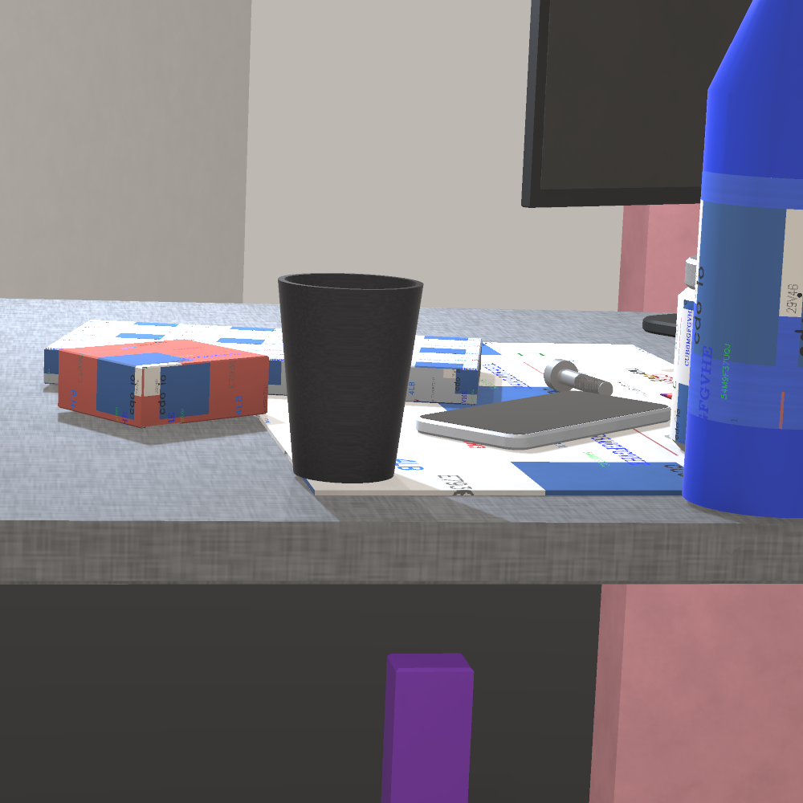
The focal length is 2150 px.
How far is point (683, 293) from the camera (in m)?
1.096
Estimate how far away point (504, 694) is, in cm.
332.0
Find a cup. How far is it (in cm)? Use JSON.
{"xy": [347, 371], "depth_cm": 97.5}
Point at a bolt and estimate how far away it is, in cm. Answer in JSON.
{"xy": [570, 379], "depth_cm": 126.3}
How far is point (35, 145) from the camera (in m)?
5.056
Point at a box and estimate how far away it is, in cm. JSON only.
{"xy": [162, 382], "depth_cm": 111.1}
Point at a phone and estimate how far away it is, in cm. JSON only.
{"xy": [543, 419], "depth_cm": 113.4}
